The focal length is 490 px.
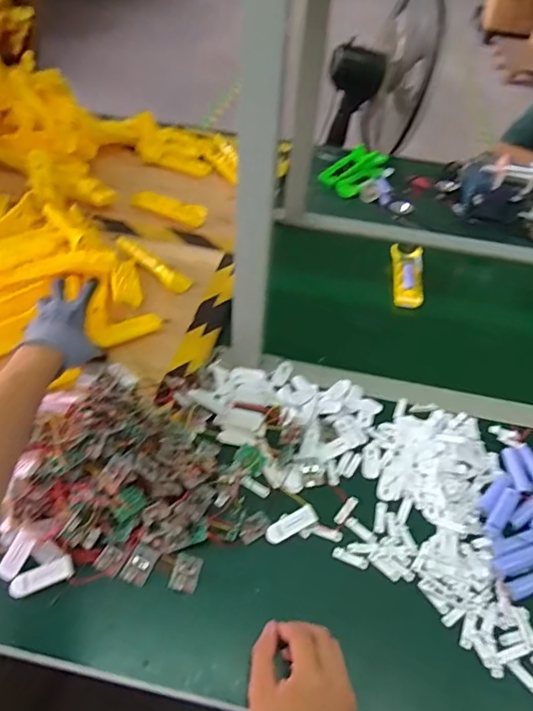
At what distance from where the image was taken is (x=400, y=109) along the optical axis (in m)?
1.277

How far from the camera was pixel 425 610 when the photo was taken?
51.6 centimetres

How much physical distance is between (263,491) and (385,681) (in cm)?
22.3

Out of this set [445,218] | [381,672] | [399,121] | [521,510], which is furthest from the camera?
[399,121]

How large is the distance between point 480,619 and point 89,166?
3.407 feet

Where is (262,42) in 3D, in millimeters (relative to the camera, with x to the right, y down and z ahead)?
(-3, -272, 428)

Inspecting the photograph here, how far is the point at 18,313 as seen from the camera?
71.3cm

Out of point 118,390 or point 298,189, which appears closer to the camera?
point 118,390

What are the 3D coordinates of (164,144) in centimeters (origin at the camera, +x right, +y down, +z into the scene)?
(-23.0, -47.7, 111.3)

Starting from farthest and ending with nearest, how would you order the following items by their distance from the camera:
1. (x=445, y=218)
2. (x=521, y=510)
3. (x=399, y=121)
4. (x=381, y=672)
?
(x=399, y=121), (x=445, y=218), (x=521, y=510), (x=381, y=672)

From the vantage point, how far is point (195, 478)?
21.94 inches

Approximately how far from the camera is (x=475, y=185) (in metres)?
1.038

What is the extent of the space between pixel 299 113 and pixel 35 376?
2.136 ft

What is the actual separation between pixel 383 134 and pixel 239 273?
38.15 inches

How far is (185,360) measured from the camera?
712 millimetres

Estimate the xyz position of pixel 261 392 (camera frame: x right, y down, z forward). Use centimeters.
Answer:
(-0.8, 5.1, 69.0)

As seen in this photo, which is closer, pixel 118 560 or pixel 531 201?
pixel 118 560

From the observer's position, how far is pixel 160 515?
524mm

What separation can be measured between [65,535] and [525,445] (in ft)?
1.870

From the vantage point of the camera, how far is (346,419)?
26.29 inches

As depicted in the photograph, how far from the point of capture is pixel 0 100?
1.030 metres

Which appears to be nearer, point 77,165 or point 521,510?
point 521,510

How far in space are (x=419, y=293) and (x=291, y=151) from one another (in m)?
0.368
